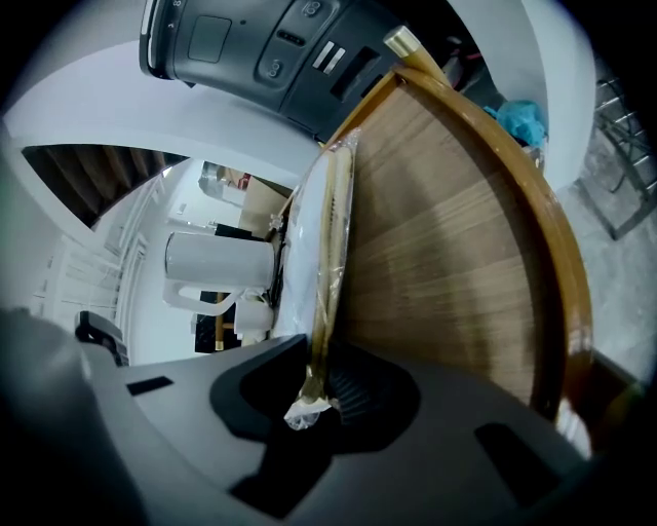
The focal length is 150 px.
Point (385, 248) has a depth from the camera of 11 centimeters.
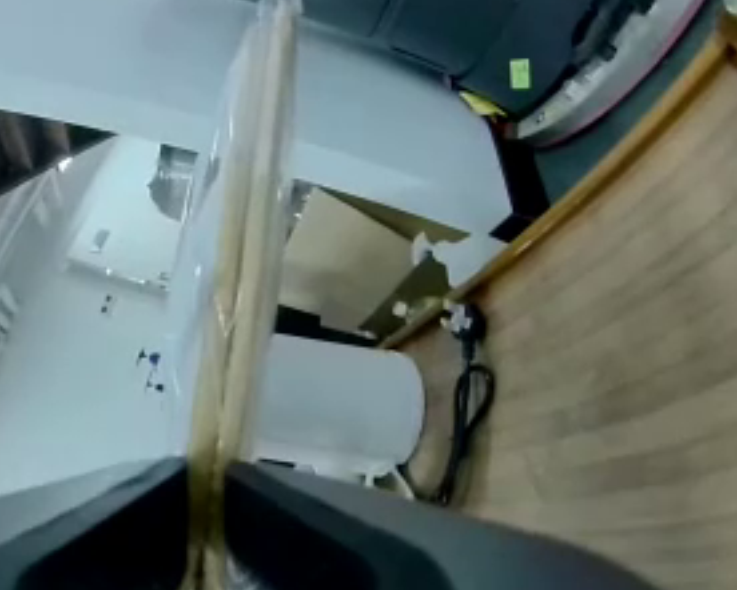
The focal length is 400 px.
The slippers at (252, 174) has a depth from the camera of 11 centimeters.
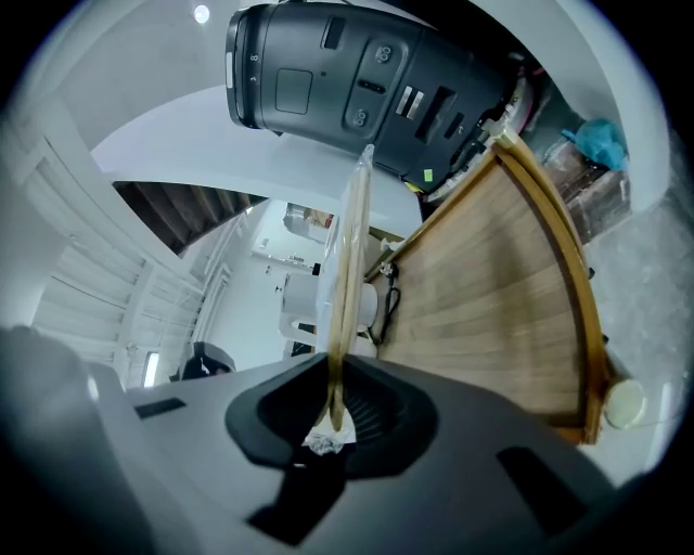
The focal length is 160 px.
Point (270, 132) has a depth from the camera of 75 centimeters.
